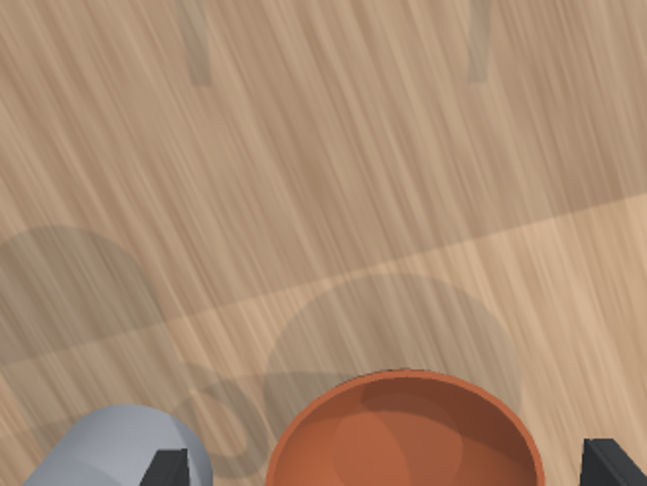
Prompt: Is the surface at [624, 107] or is the surface at [101, 358] the farther one from the camera?
Response: the surface at [101, 358]

Prompt: Along the viewing direction, how far away is the surface at [367, 22]? (Unit: cm)
Response: 20.6 cm

Prompt: Out of the surface at [310, 16] and the surface at [257, 338], which is closer in?
Response: the surface at [310, 16]

Prompt: Are the camera and the surface at [509, 87] separated by more than 36 cm? True or false?
Response: false

Prompt: Say the depth of the surface at [511, 305]. (Unit: cm)
Response: 23.1 cm

